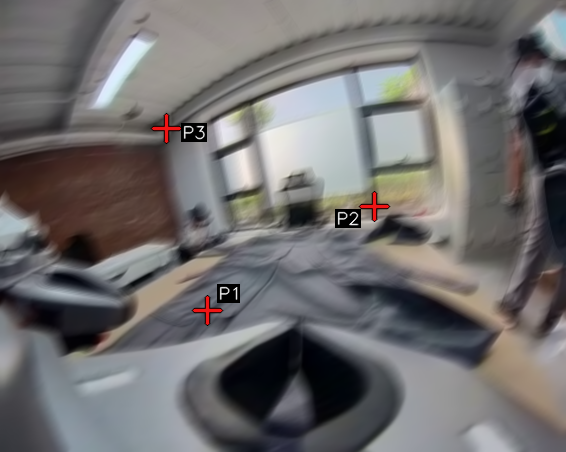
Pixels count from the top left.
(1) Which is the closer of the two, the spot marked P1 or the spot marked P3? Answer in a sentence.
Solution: Between the spot marked P1 and the spot marked P3, the lens is nearest to the spot marked P1.
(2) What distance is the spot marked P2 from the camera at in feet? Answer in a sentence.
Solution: The spot marked P2 lies at roughly 7.5 feet from the camera.
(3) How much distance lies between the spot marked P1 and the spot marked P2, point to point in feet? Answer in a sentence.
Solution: Measured in 3D, the distance from the spot marked P1 to the spot marked P2 is 8.0 feet.
